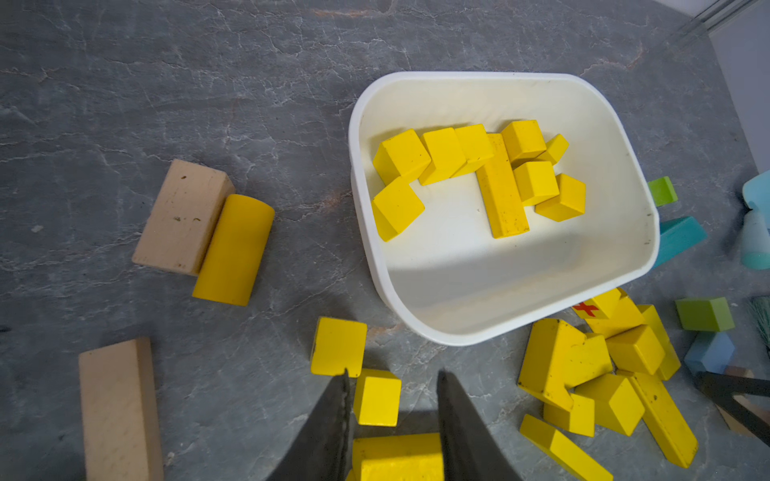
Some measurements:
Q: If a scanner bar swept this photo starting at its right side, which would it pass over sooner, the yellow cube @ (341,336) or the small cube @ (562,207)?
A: The small cube.
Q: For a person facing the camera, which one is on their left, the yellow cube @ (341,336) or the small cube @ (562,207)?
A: The small cube.
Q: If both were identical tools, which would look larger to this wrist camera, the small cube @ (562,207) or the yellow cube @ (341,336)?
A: The yellow cube.
